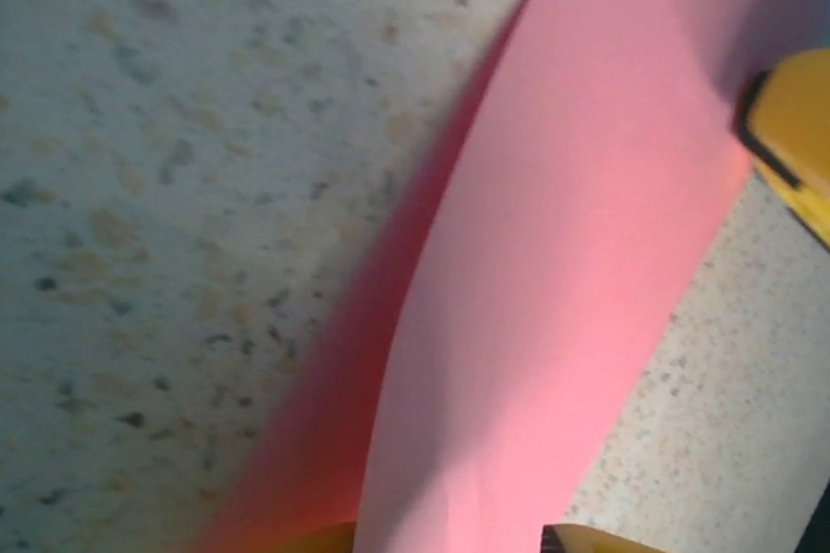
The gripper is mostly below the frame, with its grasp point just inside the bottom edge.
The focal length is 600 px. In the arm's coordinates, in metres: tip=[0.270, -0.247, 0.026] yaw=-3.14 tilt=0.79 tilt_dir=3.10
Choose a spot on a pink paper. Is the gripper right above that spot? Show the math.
Pink paper: pixel (599, 174)
Going straight down, the gripper lands at: (400, 503)
Error right in the image ≈ 0.054 m
Error up in the image ≈ 0.046 m
Image right, in the arm's axes = (cos(yaw), sin(yaw)) = (cos(-3.14), sin(-3.14)) = (-1.000, -0.002)
Image up, in the arm's axes = (-sin(yaw), cos(yaw)) = (0.002, -1.000)
Move = error right × image right + error up × image up = 0.054 × (-1.000, -0.002) + 0.046 × (0.002, -1.000) = (-0.054, -0.046) m
New position = tip + move = (0.270, -0.247) + (-0.054, -0.046) = (0.216, -0.293) m
Length of the move = √((-0.054)² + (-0.046)²) = 0.071 m
Lined up (within 0.02 m)? 0.071 ≥ 0.02, so no
